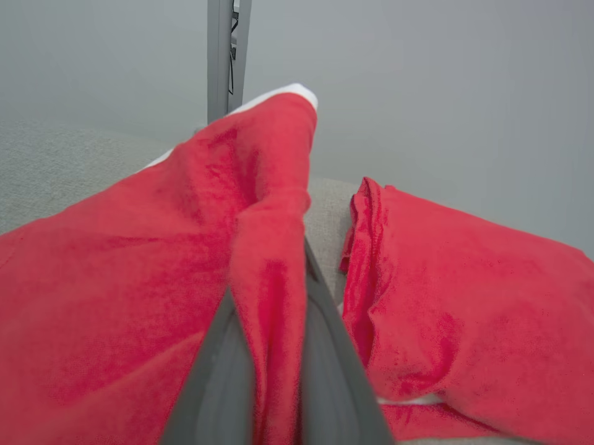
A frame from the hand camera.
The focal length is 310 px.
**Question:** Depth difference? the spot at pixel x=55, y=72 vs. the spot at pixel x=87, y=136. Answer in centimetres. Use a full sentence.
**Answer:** Seen from the camera, the spot at pixel x=55, y=72 lies further off than the spot at pixel x=87, y=136 by about 25 cm.

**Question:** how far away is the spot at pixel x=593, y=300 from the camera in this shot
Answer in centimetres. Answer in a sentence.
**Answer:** The distance from the camera to the spot at pixel x=593, y=300 comes out to 21 cm.

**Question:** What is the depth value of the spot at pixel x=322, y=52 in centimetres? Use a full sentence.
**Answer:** Judging by eye, the spot at pixel x=322, y=52 is 47 cm from the camera.

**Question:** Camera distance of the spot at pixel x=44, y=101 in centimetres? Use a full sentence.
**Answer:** The distance between the lens and the spot at pixel x=44, y=101 is 58 cm.

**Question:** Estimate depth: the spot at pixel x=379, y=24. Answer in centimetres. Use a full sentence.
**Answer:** The camera depth at the spot at pixel x=379, y=24 is 44 cm.

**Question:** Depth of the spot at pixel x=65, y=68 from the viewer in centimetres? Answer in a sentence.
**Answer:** The distance from the camera to the spot at pixel x=65, y=68 comes out to 53 cm.

